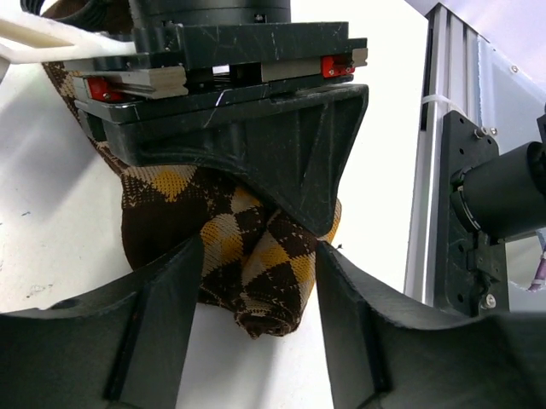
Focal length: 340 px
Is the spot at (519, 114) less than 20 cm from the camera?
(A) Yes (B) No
B
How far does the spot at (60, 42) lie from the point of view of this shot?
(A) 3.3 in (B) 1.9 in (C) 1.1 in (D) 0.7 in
A
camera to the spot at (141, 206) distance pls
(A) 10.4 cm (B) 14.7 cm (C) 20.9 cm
B
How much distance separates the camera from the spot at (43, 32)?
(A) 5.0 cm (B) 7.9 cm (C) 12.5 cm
B
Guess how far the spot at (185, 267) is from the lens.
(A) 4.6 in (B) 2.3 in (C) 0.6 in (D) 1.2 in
A
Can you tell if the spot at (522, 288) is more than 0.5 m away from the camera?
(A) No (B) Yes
A
